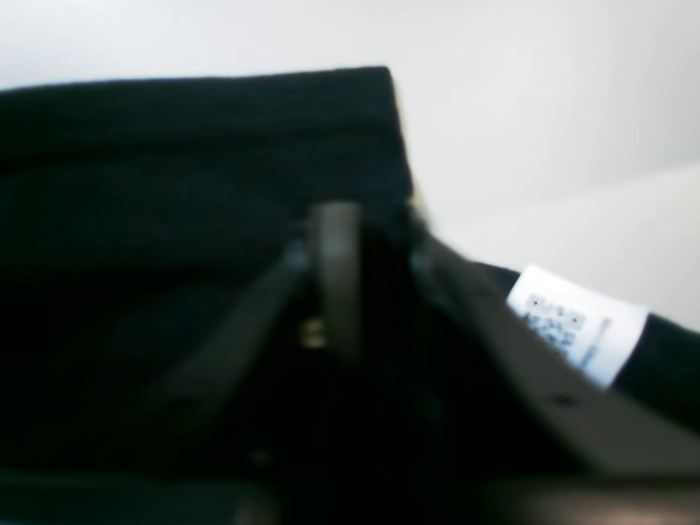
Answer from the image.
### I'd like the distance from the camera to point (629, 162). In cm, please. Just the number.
12.1

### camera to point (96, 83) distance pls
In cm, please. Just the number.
11.8

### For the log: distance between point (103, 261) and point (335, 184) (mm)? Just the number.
69

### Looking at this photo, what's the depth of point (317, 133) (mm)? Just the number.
115

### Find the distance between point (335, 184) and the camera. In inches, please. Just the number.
4.6

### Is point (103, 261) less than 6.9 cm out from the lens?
no

